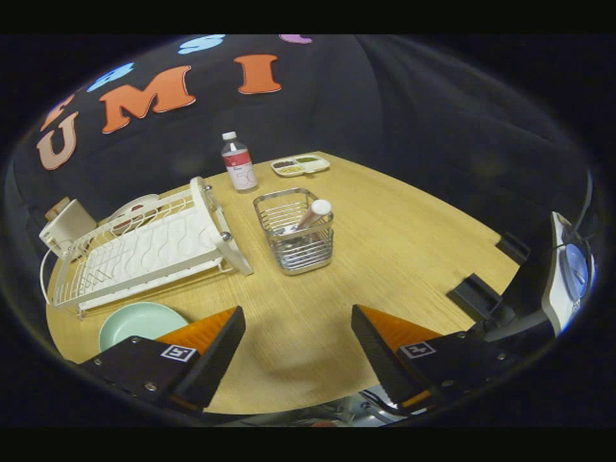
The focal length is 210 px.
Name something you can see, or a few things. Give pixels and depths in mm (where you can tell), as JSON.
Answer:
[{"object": "white block", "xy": [67, 224]}, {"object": "pale green plate", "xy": [136, 323], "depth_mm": 190}, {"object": "wooden table", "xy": [387, 243], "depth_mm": 319}, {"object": "clear bottle", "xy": [238, 162]}, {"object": "wire basket", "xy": [294, 238]}, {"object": "small divided tray", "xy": [299, 165], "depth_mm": 590}]

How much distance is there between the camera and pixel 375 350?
9.0 centimetres

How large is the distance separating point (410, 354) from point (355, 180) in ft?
1.63

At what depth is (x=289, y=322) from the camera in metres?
0.22

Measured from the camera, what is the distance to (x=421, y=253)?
11.51 inches

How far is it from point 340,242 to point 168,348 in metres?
0.29

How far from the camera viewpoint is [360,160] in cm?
91.0

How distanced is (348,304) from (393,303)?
0.184 feet

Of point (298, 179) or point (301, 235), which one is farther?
point (298, 179)

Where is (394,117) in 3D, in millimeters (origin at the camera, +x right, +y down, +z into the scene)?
(406, -591, 765)

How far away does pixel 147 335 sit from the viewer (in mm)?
177

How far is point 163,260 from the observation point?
300 mm

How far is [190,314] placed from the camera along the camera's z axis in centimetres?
22.2

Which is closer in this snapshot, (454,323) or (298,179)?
(454,323)

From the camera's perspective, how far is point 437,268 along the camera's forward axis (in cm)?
26.3

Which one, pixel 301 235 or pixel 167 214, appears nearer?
pixel 301 235

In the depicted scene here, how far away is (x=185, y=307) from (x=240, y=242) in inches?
6.07

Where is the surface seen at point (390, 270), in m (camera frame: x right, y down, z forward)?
(0.116, 0.062, 0.274)
